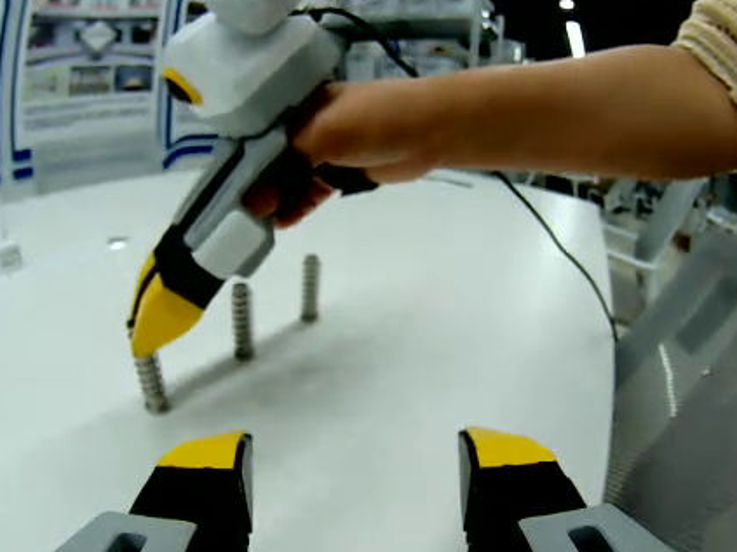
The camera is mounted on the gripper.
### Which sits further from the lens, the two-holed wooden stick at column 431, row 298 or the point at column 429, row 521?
Can't see any two-holed wooden stick

### What is the distance between the camera and the point at column 572, row 465? Report lengths in millimeters.
179

### What is the depth value of the spring at column 152, row 383? Report lengths in millimeters.
186

